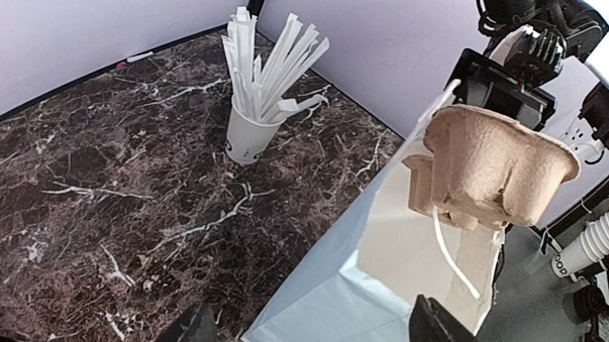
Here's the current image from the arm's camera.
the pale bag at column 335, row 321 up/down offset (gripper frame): down by 15 centimeters
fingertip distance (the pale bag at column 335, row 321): 18 centimeters
